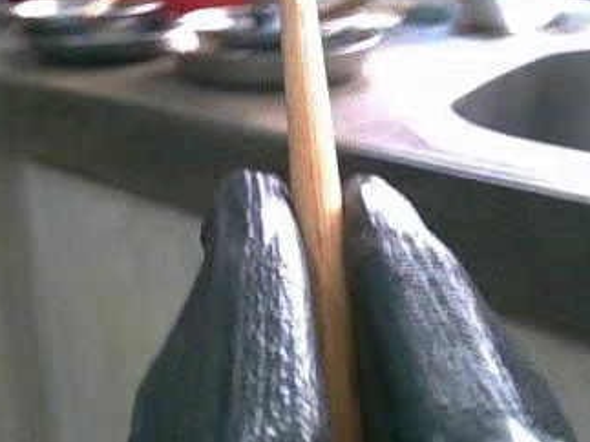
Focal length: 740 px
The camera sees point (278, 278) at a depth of 7.1 cm.
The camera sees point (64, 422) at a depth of 84.1 cm.
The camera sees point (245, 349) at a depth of 6.3 cm.
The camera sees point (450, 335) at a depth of 6.6 cm.
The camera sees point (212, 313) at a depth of 6.8 cm.
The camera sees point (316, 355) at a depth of 6.7 cm.
